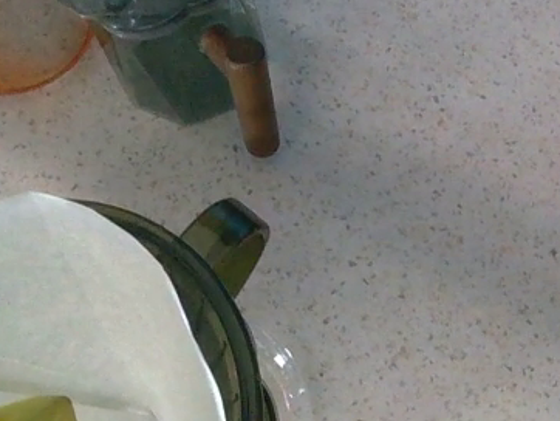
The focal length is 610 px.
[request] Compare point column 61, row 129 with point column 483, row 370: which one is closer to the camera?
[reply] Point column 483, row 370
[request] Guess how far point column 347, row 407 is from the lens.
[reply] 30.9 centimetres
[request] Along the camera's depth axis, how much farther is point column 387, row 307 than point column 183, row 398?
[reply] 18.9 centimetres
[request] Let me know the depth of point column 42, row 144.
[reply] 37.5 centimetres
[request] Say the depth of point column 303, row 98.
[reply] 36.9 centimetres
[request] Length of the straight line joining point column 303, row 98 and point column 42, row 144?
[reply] 16.1 centimetres
